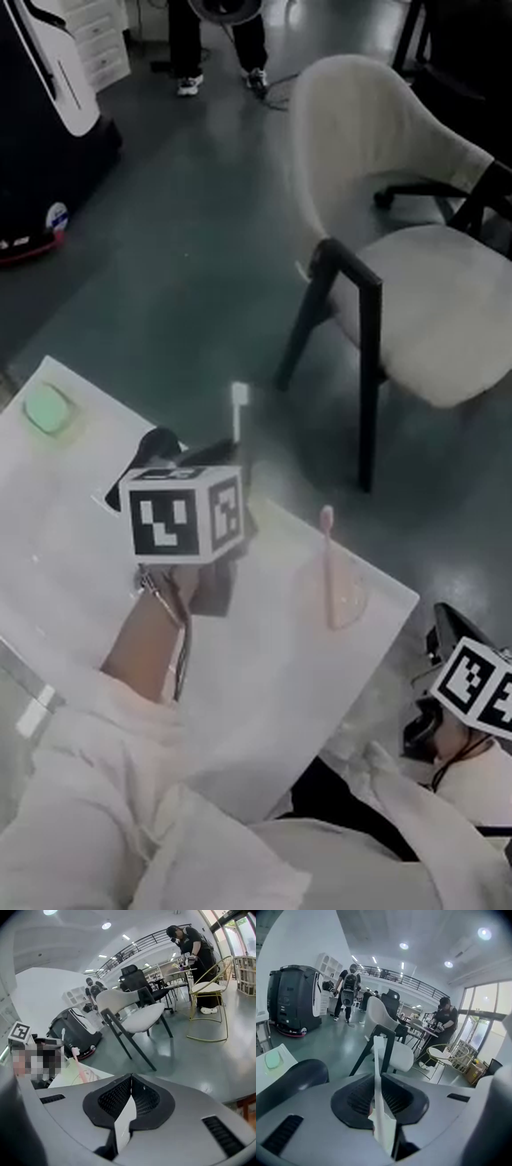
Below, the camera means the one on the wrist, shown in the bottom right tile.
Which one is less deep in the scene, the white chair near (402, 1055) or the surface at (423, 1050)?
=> The white chair near (402, 1055).
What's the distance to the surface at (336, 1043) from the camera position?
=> ~3.4 ft.
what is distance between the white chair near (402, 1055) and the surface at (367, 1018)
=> ~1.2 ft.
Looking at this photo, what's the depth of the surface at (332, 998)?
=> ~6.4 ft.
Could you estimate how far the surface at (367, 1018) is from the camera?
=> ~1.5 ft.
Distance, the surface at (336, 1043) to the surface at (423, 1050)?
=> ~5.1 ft.
